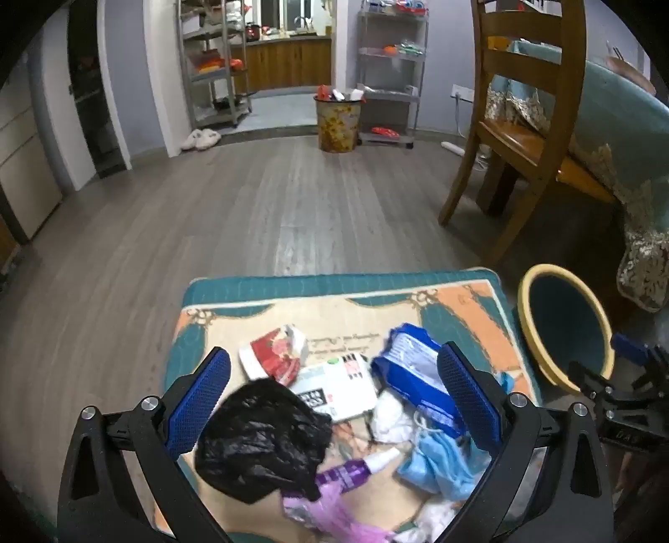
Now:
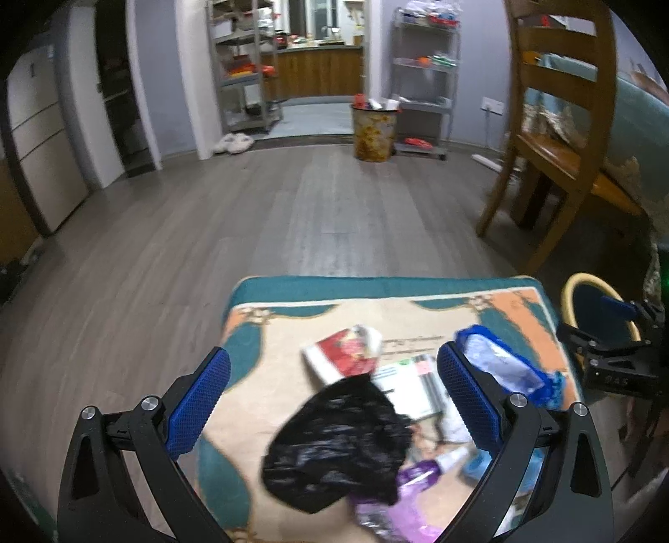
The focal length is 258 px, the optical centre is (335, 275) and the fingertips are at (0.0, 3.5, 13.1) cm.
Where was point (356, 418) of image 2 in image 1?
[271, 416]
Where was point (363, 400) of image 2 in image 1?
[274, 401]
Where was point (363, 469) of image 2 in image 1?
[284, 465]
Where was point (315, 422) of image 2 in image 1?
[235, 419]
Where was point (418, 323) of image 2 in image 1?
[355, 320]
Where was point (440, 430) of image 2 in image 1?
[370, 430]
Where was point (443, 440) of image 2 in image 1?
[374, 440]
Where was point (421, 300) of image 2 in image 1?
[359, 297]
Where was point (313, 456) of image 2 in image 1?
[236, 450]
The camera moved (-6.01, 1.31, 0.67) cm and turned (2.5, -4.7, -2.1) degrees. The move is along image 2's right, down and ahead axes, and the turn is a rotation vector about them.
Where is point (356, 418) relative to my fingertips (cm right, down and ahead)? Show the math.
Same point in image 1: (271, 416)
Lens distortion: too large to triangulate
Depth: about 18.4 cm
Right of the camera: about 1.7 cm
Down from the camera: about 11.5 cm
Offset = (right, down, depth) - fingertips = (1.7, 11.5, 18.4) - (0.0, 3.5, 13.1) = (1.7, 8.0, 5.3) cm
Between the fingers? no
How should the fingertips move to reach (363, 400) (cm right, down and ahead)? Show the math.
Same point in image 1: (274, 401)
Lens distortion: too large to triangulate
Depth: about 18.3 cm
Right of the camera: about 2.2 cm
Down from the camera: about 9.7 cm
Offset = (right, down, depth) - fingertips = (2.2, 9.7, 18.3) - (0.0, 3.5, 13.1) = (2.2, 6.2, 5.2) cm
Between the fingers? no
